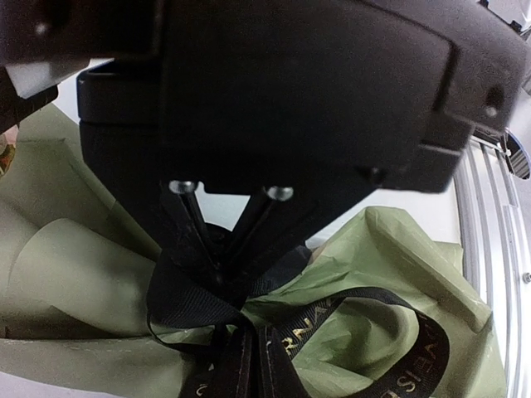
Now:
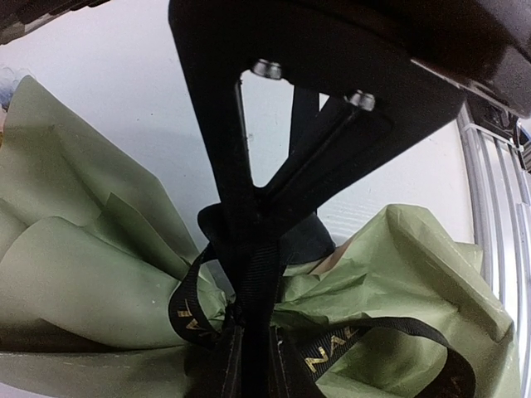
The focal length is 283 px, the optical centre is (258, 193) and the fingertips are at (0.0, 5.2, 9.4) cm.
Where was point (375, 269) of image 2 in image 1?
[357, 267]
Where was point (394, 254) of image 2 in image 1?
[375, 253]
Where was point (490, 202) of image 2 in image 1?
[476, 205]
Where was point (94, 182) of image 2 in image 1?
[100, 187]
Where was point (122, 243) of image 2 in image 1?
[127, 242]
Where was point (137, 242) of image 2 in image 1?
[139, 243]
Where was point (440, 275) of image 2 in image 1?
[419, 271]
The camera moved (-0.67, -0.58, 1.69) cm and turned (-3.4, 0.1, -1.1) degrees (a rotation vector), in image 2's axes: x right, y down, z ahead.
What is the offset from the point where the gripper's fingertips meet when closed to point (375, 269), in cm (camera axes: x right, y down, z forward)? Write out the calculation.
In image 1: (357, 267)
Lens distortion: too large to triangulate
Estimated depth ≈ 14.5 cm
Right of the camera ≈ 6.5 cm
Down from the camera ≈ 4.2 cm
Offset = (right, down, depth) − fingertips = (6.5, 4.2, 14.5) − (0.0, 5.2, 9.4) = (6.5, -1.0, 5.1) cm
Between the fingers? no
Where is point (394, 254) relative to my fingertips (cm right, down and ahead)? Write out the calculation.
In image 1: (375, 253)
Lens distortion: too large to triangulate
Estimated depth ≈ 14.2 cm
Right of the camera ≈ 7.5 cm
Down from the camera ≈ 3.3 cm
Offset = (right, down, depth) − fingertips = (7.5, 3.3, 14.2) − (0.0, 5.2, 9.4) = (7.5, -1.9, 4.8) cm
Between the fingers? no
